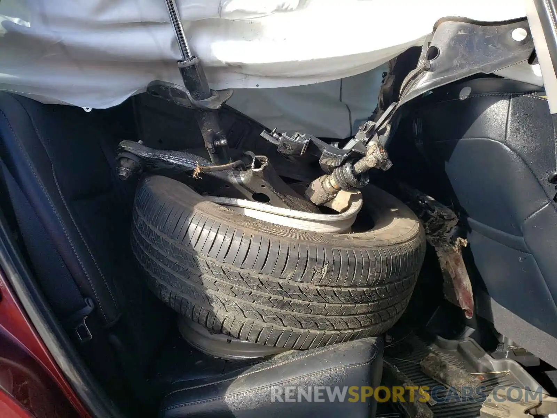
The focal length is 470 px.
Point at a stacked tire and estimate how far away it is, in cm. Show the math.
Location: (276, 267)
Edges: (133, 249), (412, 287)
Size in pixels = sqrt((412 - 133)^2 + (287 - 249)^2) = 282 px
Actual size: about 57.7 cm
Depth = focal length * actual size / size in pixels = 470 * 57.7 / 282 = 96.2 cm
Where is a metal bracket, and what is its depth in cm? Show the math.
Location: (217, 174)
Edges: (118, 151), (317, 209)
Size in pixels = sqrt((317 - 118)^2 + (209 - 151)^2) = 207 px
Actual size: about 49.9 cm
Depth = focal length * actual size / size in pixels = 470 * 49.9 / 207 = 113.3 cm
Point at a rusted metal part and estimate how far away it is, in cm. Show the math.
Location: (444, 246)
Edges: (406, 184), (472, 315)
Size in pixels = sqrt((472 - 406)^2 + (315 - 184)^2) = 147 px
Actual size: about 38.7 cm
Depth = focal length * actual size / size in pixels = 470 * 38.7 / 147 = 123.7 cm
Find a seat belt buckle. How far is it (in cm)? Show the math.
Location: (82, 322)
Edges: (79, 341), (86, 297)
Size in pixels = sqrt((86 - 79)^2 + (341 - 297)^2) = 45 px
Actual size: about 9.1 cm
Depth = focal length * actual size / size in pixels = 470 * 9.1 / 45 = 95.0 cm
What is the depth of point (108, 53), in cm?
100.6
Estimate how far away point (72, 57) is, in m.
1.01
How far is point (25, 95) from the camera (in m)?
1.02
